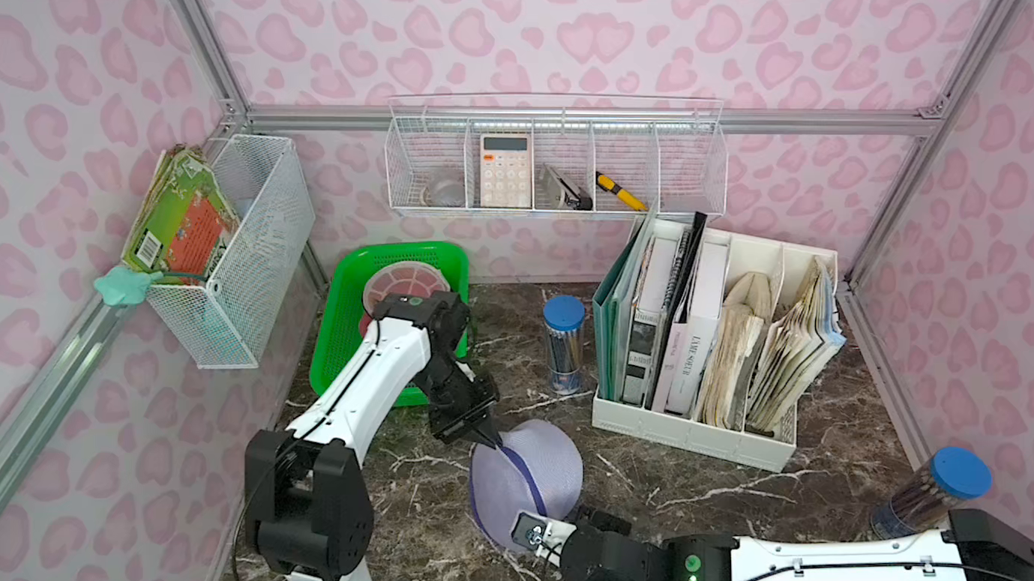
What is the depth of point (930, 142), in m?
0.99
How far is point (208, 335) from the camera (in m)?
0.77
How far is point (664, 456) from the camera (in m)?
0.96
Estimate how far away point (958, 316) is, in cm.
96.9
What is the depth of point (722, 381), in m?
0.89
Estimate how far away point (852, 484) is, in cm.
92.8
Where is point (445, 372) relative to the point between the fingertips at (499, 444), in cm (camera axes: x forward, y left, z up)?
-10.4, 5.8, 11.4
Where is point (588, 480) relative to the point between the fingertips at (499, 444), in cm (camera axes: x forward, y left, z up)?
12.0, -13.6, -8.5
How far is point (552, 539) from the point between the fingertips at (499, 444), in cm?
22.1
